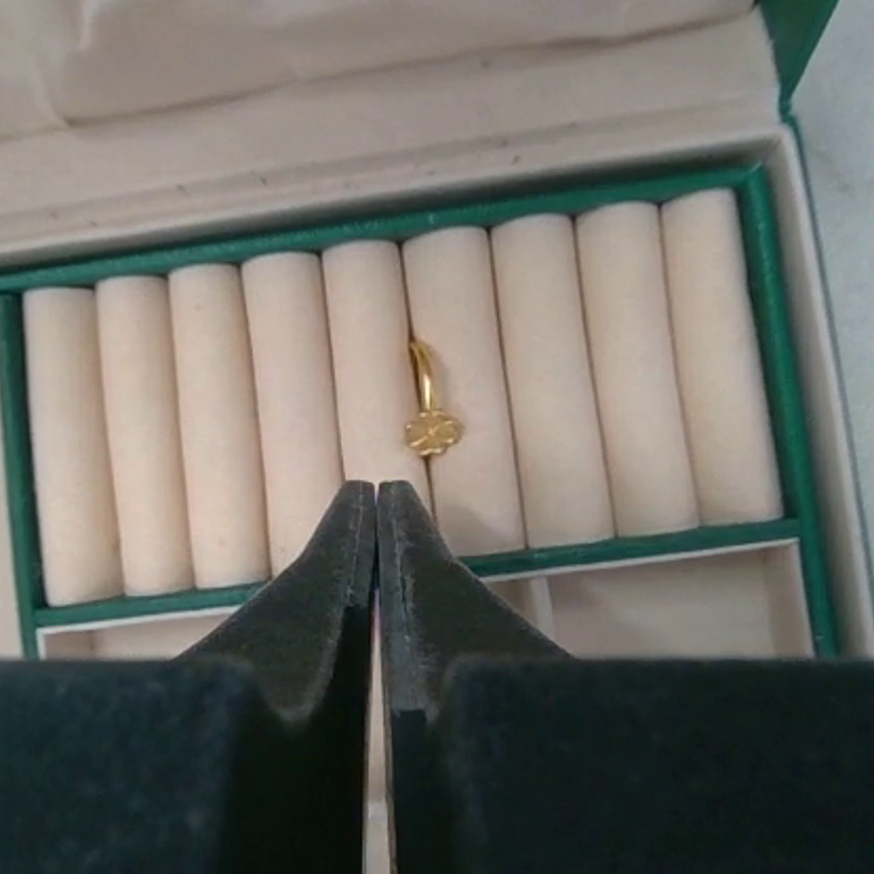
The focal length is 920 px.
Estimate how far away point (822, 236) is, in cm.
22.2
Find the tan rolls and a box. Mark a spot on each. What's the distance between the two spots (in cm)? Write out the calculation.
Tan rolls: at (276, 411), depth ≈ 17.6 cm
Box: at (765, 304), depth ≈ 16.7 cm
Offset in the image plane ≈ 9.2 cm
Depth offset = 17.6 - 16.7 = 0.9 cm
Straight-line distance = √(offset in the image plane² + depth offset²) = √(9.2² + 0.9²) = 9.2 cm
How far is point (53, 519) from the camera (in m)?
0.178
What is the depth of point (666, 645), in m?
0.174
